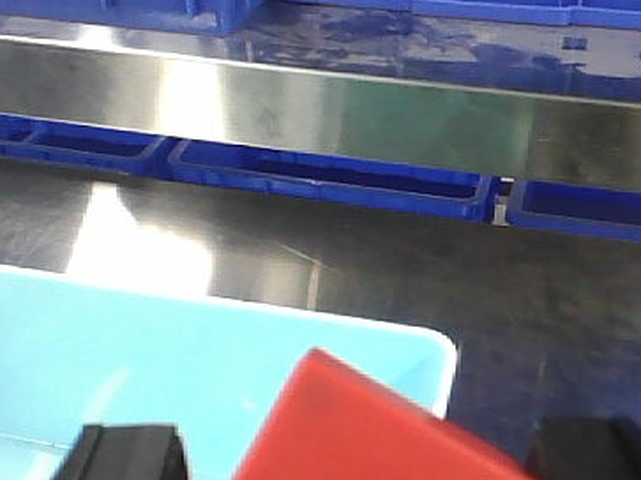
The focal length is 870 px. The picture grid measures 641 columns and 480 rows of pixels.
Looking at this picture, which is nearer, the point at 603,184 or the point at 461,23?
the point at 603,184

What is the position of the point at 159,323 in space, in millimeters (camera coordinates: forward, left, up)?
(365, 66, -35)

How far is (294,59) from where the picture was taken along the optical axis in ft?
1.824

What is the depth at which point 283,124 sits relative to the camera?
559 millimetres

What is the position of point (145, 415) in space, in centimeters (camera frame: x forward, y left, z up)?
(39.7, 7.8, -7.9)

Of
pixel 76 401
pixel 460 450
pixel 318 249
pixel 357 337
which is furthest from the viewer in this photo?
pixel 318 249

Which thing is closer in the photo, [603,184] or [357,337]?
[357,337]

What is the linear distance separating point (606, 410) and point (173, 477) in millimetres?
375

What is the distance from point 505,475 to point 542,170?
447 mm

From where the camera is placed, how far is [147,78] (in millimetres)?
569

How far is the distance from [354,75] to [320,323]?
23.0 cm

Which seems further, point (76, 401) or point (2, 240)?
point (2, 240)

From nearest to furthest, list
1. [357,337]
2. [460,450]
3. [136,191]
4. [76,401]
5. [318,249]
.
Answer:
[460,450], [357,337], [76,401], [318,249], [136,191]

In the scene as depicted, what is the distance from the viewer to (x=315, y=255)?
552 mm

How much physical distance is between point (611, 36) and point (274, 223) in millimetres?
274

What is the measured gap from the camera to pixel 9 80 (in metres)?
0.603

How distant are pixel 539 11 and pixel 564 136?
16.8cm

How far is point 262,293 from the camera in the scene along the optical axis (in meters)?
0.523

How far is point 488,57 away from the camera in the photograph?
56.6 cm

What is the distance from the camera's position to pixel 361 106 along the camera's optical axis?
0.536m

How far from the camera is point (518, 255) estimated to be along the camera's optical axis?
54.3cm

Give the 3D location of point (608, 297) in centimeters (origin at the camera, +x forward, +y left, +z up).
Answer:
(50.6, -16.8, -3.4)

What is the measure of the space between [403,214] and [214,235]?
0.416 feet
